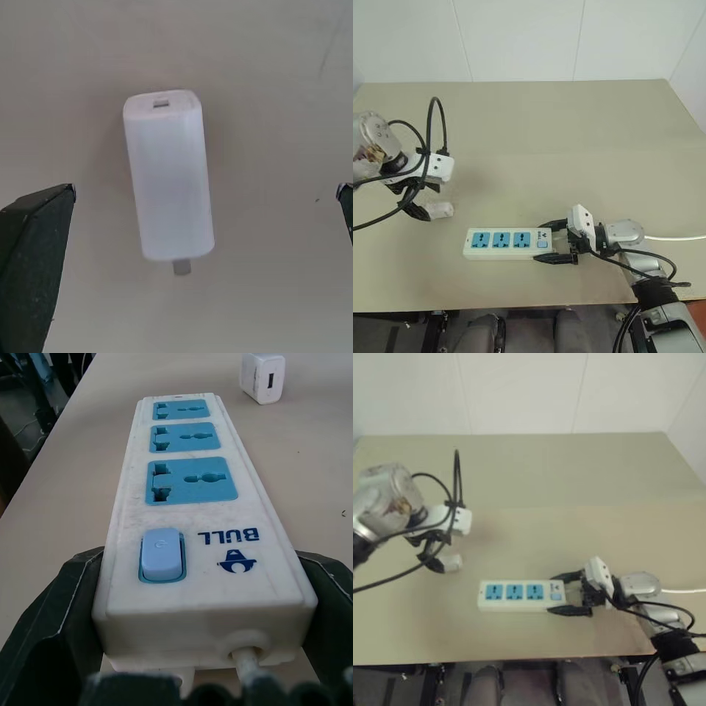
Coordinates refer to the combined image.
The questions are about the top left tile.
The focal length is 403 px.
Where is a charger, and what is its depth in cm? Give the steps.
Position in the image: (169, 173)
Edges: (133, 187), (208, 178)
Apparent size = √((208 − 133)² + (187 − 178)²) = 76 px
Physical size ≈ 2.3 cm
Depth = focal length × physical size / apparent size = 403 × 2.3 / 76 = 12.2 cm
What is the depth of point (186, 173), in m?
0.119
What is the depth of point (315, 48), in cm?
14.1
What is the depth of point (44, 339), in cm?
7.8
